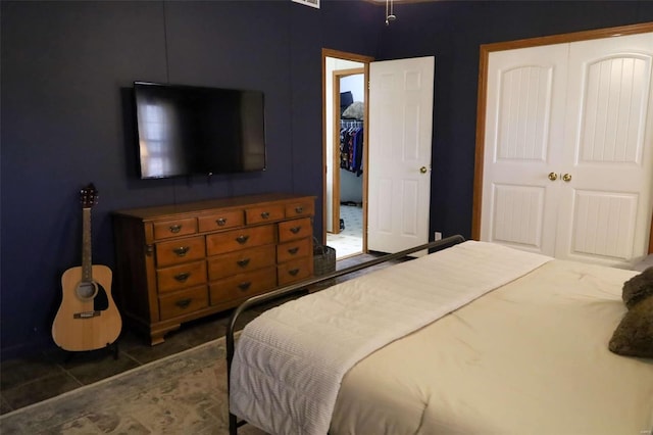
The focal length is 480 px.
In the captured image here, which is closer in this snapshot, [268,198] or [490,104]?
[268,198]

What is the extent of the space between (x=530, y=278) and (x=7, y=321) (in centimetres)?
294

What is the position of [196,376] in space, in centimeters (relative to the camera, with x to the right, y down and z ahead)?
(-71, 87, 264)

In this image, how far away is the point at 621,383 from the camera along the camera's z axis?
53.1 inches

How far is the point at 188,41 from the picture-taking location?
3559mm

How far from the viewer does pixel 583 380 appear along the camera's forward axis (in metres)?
1.36

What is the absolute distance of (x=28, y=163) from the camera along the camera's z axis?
284 cm

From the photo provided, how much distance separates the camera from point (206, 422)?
87.4 inches

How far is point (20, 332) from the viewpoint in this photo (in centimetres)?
291

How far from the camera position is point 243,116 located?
3.85 m

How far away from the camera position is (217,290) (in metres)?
3.35

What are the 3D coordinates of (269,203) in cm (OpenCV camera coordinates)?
(-42, -10, 360)

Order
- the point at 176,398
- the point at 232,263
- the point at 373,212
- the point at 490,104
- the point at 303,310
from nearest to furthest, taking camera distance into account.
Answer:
the point at 303,310, the point at 176,398, the point at 232,263, the point at 490,104, the point at 373,212

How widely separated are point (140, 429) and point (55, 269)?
135 centimetres

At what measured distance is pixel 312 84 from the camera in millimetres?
4566

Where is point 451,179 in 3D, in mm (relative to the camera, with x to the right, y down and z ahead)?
(1257, -385, 4848)

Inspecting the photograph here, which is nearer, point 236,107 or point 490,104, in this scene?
point 236,107

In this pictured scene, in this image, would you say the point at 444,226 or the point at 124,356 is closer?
the point at 124,356

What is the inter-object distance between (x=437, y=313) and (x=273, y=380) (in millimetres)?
645

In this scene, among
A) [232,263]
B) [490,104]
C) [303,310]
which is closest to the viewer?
[303,310]

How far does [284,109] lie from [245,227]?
1.38m

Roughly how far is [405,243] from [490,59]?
1.96m

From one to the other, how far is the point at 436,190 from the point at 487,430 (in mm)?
3958
